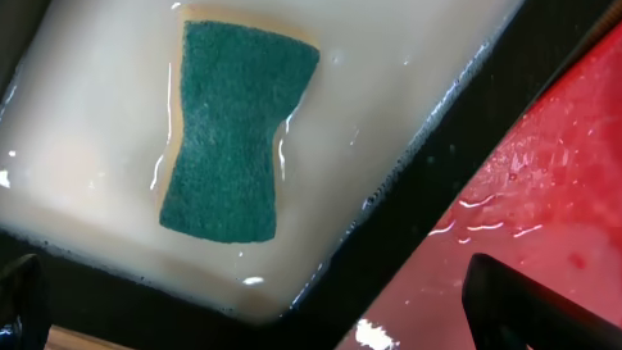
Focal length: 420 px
Q: Sideways direction to move the gripper toward the red tray at pixel (589, 194)?
A: right
Q: Toward the green sponge: must the red tray at pixel (589, 194) shift left or right in the frame?
A: left
Q: To get to the green sponge, what vertical direction in the photo does the red tray at pixel (589, 194) need to move in?
A: up
